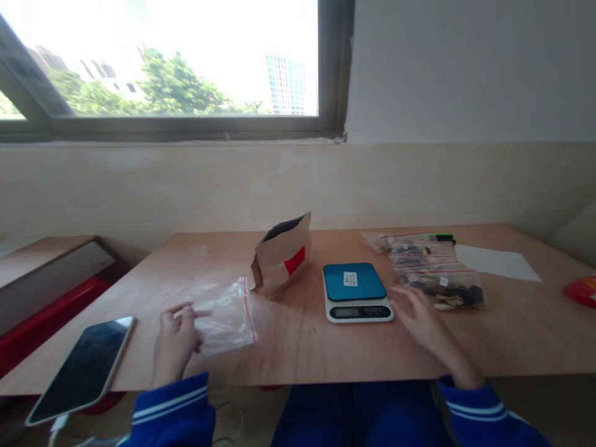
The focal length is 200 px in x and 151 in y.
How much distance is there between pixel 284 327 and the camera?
0.386 m

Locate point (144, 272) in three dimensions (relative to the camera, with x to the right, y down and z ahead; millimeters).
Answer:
(-401, 173, 572)

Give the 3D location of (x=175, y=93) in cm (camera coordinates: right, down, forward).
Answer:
(-220.0, -314.6, 392.0)

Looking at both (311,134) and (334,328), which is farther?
(311,134)

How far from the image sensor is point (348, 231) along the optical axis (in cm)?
63.9

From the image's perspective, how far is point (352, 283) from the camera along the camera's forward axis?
439 mm

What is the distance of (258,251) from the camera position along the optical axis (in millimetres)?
338

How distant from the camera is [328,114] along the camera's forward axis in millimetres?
491

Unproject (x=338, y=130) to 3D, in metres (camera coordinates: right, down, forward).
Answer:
(0.108, -0.322, 0.512)

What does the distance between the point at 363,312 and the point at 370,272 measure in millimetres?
122

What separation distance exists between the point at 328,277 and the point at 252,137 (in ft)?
1.771

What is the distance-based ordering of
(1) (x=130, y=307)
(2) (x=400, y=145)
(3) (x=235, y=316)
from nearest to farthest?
(3) (x=235, y=316) < (1) (x=130, y=307) < (2) (x=400, y=145)

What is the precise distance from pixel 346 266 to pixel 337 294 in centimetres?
10.7

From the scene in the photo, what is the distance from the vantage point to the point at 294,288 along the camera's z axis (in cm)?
47.8

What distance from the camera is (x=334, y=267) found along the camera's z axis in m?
0.494

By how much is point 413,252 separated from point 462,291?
0.513 ft

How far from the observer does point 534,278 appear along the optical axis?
0.424 metres

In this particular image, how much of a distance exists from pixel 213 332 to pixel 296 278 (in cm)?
22.2

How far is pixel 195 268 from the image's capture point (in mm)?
580

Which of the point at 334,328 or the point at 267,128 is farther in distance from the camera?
the point at 267,128

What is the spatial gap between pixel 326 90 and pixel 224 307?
25.64 inches

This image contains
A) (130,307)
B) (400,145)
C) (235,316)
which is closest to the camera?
(235,316)
